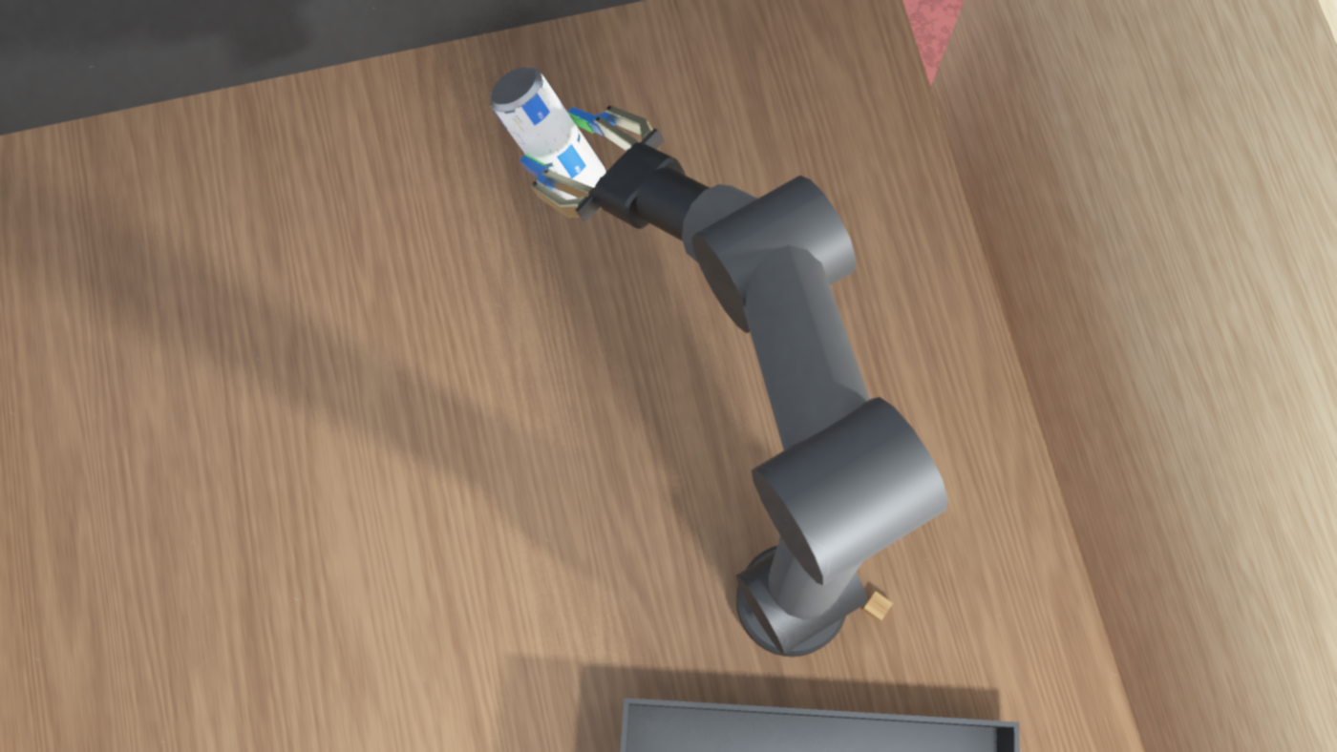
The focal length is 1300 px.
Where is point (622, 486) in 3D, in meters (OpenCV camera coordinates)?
(-0.049, 0.118, 1.385)

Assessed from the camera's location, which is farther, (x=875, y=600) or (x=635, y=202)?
(x=875, y=600)

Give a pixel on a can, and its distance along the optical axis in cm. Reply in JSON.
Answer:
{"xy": [543, 126], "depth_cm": 115.1}

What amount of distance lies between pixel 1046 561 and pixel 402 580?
0.674m

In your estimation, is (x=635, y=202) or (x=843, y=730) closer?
(x=635, y=202)

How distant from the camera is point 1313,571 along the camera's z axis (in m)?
1.197

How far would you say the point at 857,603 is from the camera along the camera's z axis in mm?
1216

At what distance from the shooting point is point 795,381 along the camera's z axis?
2.840 ft

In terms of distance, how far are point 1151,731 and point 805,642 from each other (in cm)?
65.3

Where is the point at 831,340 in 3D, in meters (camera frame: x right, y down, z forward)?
(0.111, -0.024, 0.886)

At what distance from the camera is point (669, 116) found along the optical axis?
150.2cm

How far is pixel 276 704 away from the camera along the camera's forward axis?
1.325 m

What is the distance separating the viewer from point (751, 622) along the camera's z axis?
1312 mm

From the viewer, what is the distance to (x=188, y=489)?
1.386 m

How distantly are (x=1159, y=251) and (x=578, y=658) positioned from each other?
2.421 ft

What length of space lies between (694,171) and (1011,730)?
2.261 feet

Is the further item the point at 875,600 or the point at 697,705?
the point at 875,600

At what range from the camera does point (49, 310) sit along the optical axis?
1.440 meters
